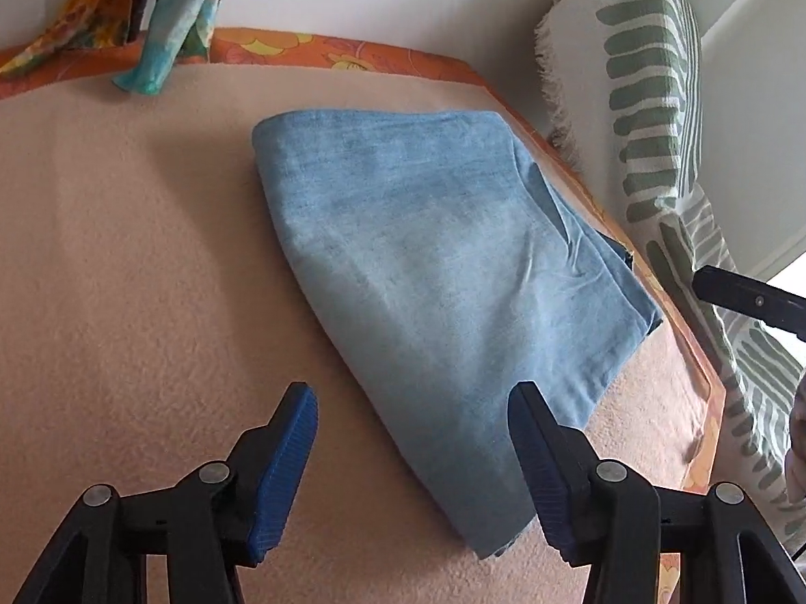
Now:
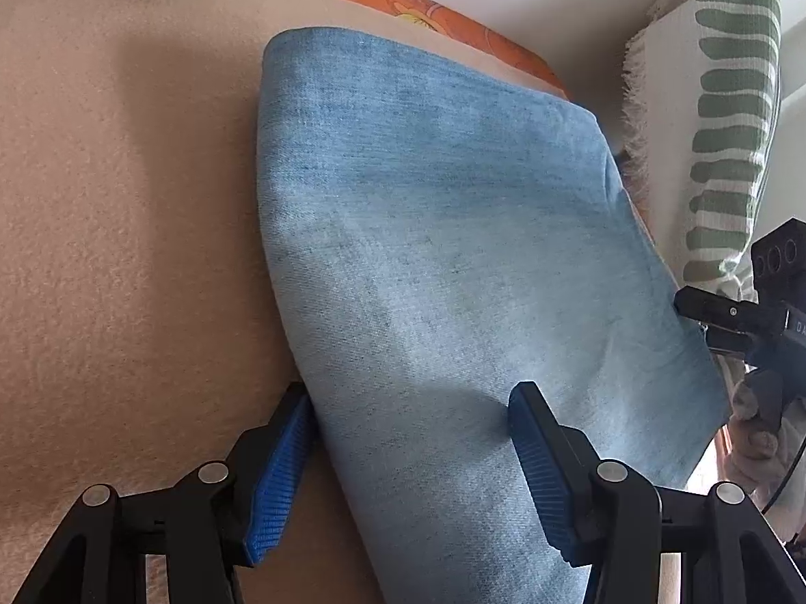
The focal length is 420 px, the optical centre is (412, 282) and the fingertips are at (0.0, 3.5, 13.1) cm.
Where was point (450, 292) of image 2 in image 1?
[403, 261]
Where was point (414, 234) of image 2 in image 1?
[375, 232]
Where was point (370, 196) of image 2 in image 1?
[343, 214]
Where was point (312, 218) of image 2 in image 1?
[312, 235]
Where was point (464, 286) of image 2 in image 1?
[411, 255]
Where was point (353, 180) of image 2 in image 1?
[330, 207]
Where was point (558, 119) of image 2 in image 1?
[464, 127]
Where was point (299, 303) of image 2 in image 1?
[310, 285]
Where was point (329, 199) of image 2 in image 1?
[318, 222]
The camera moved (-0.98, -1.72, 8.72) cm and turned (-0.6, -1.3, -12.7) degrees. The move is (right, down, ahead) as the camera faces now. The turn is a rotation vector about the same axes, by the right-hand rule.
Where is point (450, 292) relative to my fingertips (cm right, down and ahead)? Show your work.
Match in image 1: (403, 261)
Lens distortion: small
Without the rotation = (403, 261) rotated by (0.6, 1.3, 12.7) degrees = (418, 256)
Parallax in y = 256 - 292 = -36 px
Pixels from centre = 256 - 282 = -26 px
Depth = (focal length * move down - pixels from centre * move ahead) / parallax = (420 * (-1.72) - (-26) * 8.72) / (-36) = (-722.4 - (-226.72)) / (-36) = -495.68 / (-36) = 13.8 cm
Right of the camera = (x - centre x) * depth / focal length = (450 - 412) * 13.8 / 420 = 1.2 cm
Down from the camera = (y - centre y) * depth / focal length = (292 - 282) * 13.8 / 420 = 0.3 cm
From the fingertips = (right, down, depth) - fingertips = (1.2, 0.3, 13.8) - (0.0, 3.5, 13.1) = (1.2, -3.2, 0.7) cm
Between the fingers? no
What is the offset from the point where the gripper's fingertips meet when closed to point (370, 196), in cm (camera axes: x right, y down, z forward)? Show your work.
Match in image 1: (343, 214)
Lens distortion: small
Without the rotation = (343, 214) rotated by (0.6, 1.3, 12.7) degrees = (370, 197)
Parallax in y = 197 - 196 = 1 px, too small to triangulate
Depth ~ 14.4 cm
Right of the camera = (x - centre x) * depth / focal length = (370 - 412) * 14.4 / 420 = -1.4 cm
Down from the camera = (y - centre y) * depth / focal length = (196 - 282) * 14.4 / 420 = -2.9 cm
From the fingertips = (right, down, depth) - fingertips = (-1.4, -2.9, 14.4) - (0.0, 3.5, 13.1) = (-1.4, -6.4, 1.3) cm
Between the fingers? no
